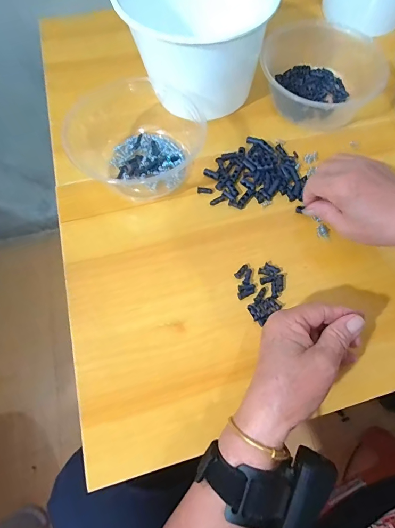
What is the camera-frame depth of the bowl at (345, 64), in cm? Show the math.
Opposite edges: (261, 69), (389, 69)
Physical span across the line of sight ≈ 15.8 cm
Span in pixels = 389 − 261 = 128 px
Focal length ≈ 350 px
Distance = focal length × physical span ÷ span in pixels = 350 × 15.8 ÷ 128 = 43.2 cm
